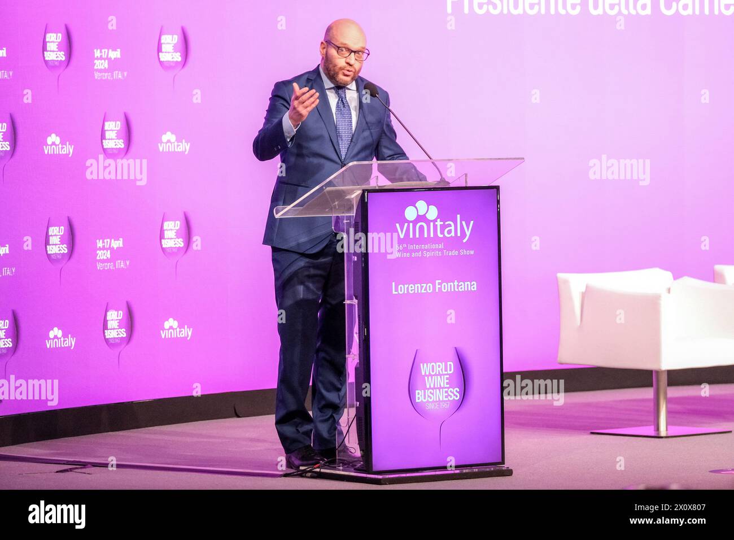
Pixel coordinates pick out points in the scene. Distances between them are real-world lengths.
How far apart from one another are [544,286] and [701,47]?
6.81 feet

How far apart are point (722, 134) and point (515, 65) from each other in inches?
75.1

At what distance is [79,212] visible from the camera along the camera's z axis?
11627mm

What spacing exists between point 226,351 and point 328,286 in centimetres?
386

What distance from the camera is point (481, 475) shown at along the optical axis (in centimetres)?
849

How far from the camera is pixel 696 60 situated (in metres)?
15.4

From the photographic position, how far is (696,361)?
1094 centimetres

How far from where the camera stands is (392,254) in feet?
26.9

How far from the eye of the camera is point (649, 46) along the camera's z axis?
597 inches

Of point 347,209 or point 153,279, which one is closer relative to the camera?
point 347,209

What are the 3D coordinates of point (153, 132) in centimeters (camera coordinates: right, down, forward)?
(-118, -76, 1223)

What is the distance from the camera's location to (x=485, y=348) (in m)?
8.40

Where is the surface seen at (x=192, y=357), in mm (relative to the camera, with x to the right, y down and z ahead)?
(-1002, 500, 12675)

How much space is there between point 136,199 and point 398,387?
13.9 feet

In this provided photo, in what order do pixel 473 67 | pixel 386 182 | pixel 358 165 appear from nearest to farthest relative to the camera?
pixel 358 165 < pixel 386 182 < pixel 473 67

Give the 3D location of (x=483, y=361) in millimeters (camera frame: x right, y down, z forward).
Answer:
(440, 348, 8384)

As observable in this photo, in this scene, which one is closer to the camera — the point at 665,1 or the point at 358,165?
the point at 358,165

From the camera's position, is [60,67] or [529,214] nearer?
[60,67]

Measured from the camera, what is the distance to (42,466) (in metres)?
9.67

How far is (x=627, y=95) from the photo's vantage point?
1514cm

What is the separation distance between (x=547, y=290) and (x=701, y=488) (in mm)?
6946

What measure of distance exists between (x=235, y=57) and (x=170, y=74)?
0.59 m

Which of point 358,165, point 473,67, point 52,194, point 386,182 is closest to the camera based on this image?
point 358,165
